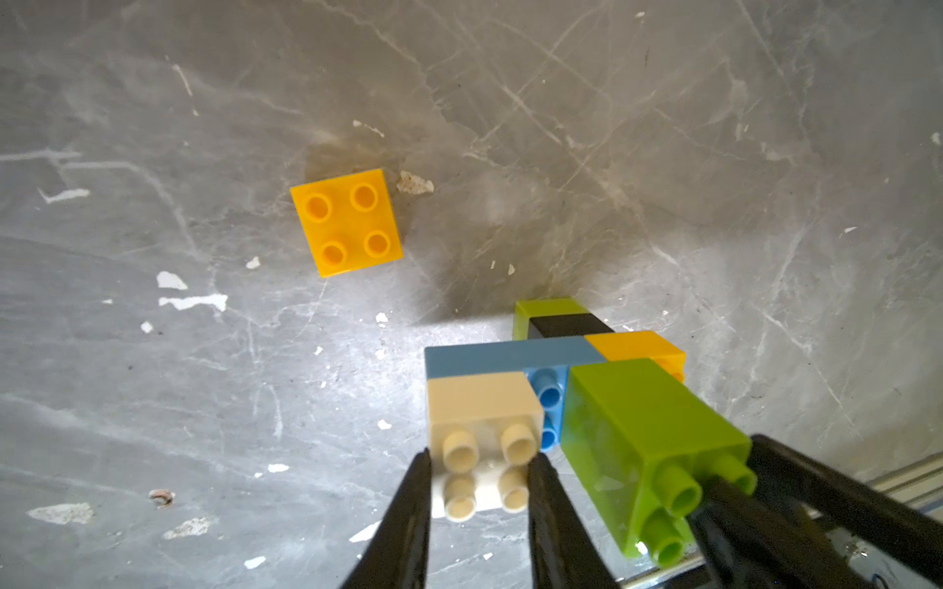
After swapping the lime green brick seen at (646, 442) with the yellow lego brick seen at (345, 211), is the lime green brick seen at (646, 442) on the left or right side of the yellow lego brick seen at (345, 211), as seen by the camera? left
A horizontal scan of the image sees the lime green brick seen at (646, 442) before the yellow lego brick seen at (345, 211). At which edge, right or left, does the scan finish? left
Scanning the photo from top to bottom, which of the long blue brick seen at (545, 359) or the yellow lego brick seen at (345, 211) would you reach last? the long blue brick
